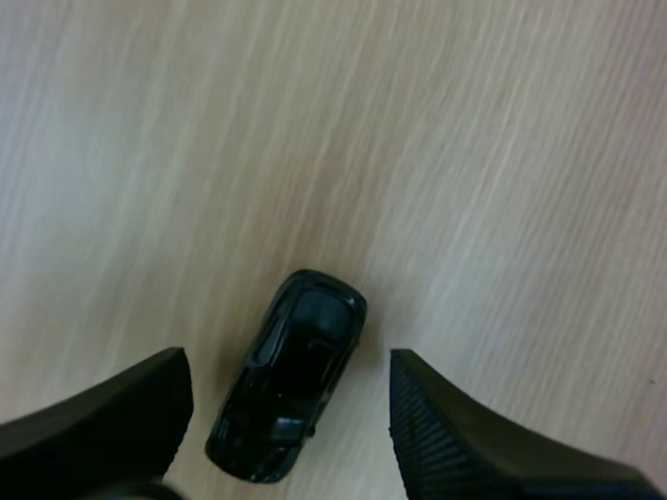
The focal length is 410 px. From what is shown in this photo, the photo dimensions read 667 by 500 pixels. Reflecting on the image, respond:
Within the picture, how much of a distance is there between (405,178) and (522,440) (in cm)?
8.5

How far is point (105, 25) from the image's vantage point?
118 millimetres

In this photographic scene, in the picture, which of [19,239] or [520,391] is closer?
[19,239]

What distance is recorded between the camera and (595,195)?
0.14 m

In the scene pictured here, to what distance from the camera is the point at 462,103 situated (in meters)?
0.13

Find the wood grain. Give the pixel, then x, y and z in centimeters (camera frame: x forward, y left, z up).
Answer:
[469,156], at (13.1, -4.3, 3.2)

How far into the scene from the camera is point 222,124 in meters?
0.12

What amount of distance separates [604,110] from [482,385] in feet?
0.34

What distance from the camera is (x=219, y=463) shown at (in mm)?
122

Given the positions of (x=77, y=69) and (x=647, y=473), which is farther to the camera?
(x=647, y=473)

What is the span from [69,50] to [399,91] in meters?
0.10

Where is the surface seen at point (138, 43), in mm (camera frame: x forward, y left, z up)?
(119, 59, 63)

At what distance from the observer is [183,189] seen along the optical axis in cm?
12.5

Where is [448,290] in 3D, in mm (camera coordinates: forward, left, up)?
(136, -38, -12)

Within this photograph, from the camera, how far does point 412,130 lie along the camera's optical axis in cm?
12.9

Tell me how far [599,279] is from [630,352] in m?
0.03

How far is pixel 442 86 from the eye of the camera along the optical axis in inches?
5.04

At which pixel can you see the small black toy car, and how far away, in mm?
(289, 391), 117 mm
